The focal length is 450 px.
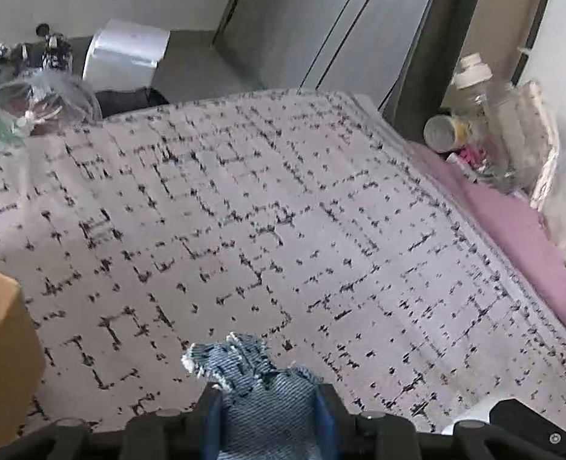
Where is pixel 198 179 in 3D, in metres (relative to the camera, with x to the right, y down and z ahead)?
(-0.074, -0.046, 0.393)

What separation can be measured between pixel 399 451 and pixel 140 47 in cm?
123.2

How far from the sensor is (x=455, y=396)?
34.2cm

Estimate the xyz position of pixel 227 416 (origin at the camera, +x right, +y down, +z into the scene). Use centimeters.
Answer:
(-1.7, 5.6, 12.8)

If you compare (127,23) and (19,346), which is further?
(127,23)

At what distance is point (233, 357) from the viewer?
14.4cm

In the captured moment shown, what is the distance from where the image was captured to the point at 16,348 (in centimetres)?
17.3

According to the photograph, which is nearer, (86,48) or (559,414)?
(559,414)

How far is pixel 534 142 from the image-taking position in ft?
2.042

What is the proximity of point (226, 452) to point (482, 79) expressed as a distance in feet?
2.201

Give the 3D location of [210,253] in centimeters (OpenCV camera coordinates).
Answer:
(-5.6, 1.8, 34.7)

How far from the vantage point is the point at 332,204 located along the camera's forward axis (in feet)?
1.432

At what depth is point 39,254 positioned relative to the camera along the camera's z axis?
287 mm

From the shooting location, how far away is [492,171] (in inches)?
26.66

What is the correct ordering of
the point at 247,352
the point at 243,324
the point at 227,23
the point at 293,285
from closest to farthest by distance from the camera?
the point at 247,352
the point at 243,324
the point at 293,285
the point at 227,23

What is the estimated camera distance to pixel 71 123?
94.6 centimetres

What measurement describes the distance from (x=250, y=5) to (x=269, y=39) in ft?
0.507

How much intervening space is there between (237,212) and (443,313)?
0.210 m

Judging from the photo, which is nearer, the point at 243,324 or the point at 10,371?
the point at 10,371

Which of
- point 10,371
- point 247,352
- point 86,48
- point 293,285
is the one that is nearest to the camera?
point 247,352

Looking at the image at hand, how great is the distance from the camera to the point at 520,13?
76.4cm

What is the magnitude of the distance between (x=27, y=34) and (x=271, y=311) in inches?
46.59

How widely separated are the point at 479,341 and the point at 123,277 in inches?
12.79
